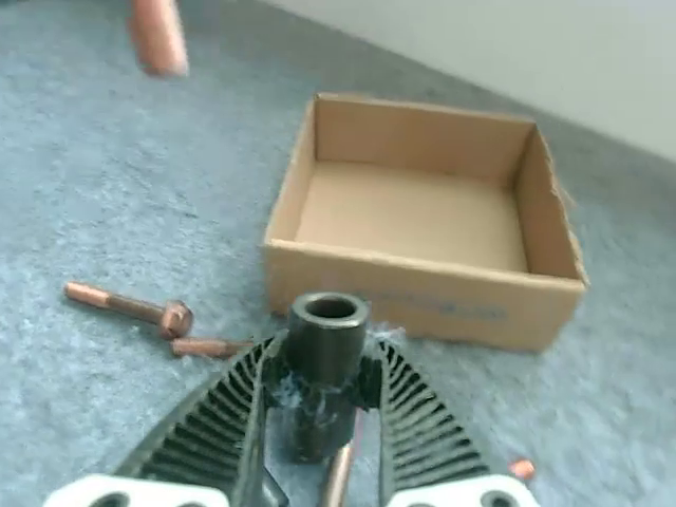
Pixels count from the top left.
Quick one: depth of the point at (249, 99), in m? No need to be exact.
0.43m
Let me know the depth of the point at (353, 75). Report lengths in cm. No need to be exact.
47cm
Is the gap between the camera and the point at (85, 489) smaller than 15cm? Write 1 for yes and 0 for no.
1
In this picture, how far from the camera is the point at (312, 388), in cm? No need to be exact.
11cm
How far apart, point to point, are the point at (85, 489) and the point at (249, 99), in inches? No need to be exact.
16in
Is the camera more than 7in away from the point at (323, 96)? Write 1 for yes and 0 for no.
1
